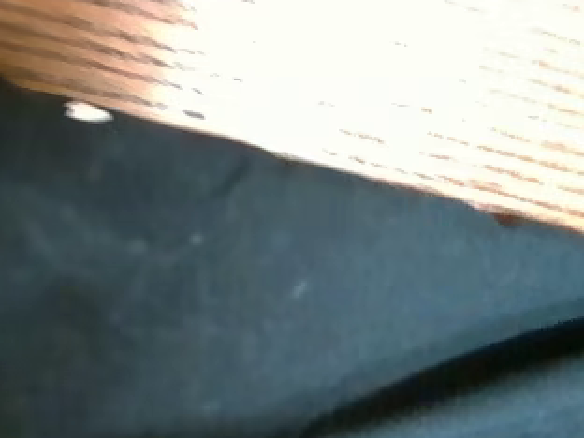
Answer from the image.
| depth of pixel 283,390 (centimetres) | 14.8 |
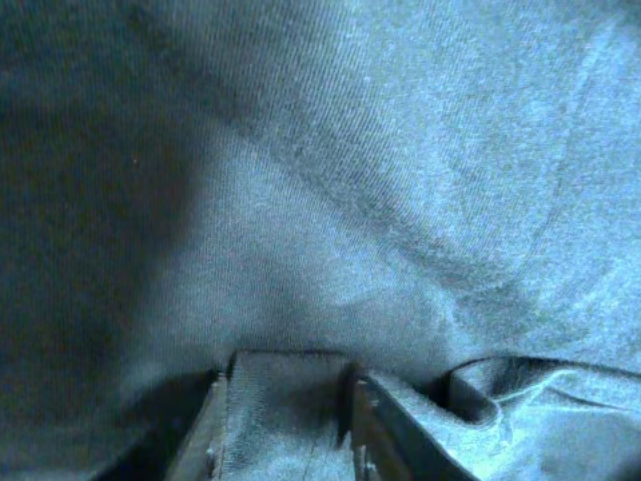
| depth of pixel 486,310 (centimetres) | 10.2 |
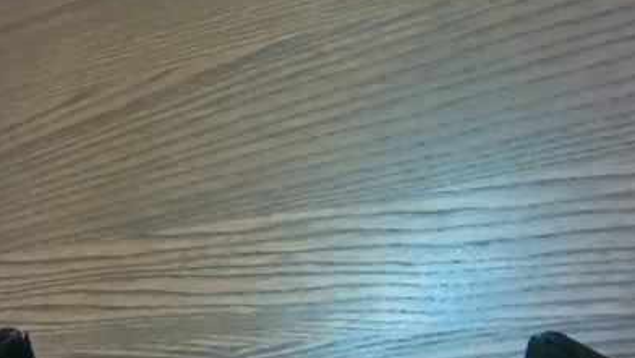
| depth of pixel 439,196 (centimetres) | 28.6 |
